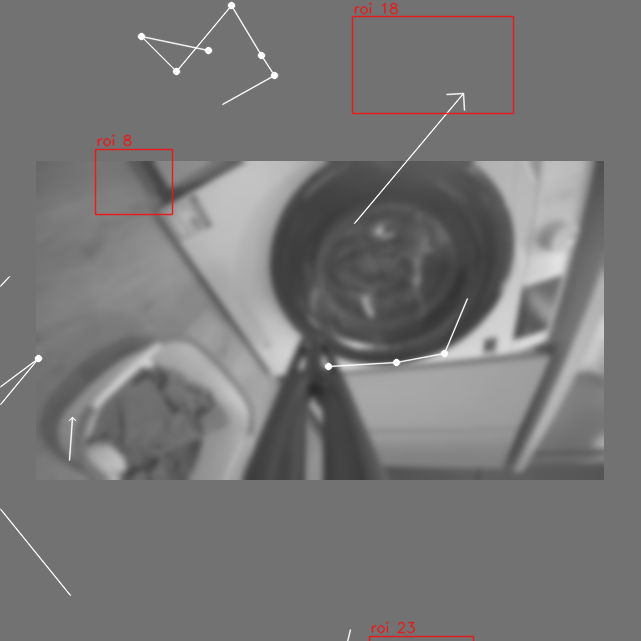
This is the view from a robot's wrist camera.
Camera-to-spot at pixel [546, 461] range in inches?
Close to 39.8 inches.

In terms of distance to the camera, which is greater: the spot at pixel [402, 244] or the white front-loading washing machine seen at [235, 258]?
The white front-loading washing machine seen at [235, 258] is the farther one.

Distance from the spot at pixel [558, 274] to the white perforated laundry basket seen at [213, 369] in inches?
I'd say 31.0 inches.

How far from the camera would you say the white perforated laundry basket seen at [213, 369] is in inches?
Estimated at 17.5 inches.

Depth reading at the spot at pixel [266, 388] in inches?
The depth is 32.1 inches.

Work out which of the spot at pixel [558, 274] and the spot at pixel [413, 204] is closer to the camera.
The spot at pixel [413, 204].

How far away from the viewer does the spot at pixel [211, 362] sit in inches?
17.2 inches, roughly.

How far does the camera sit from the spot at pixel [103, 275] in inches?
The depth is 16.1 inches.

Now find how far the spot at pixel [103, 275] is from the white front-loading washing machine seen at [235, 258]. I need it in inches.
About 10.1 inches.

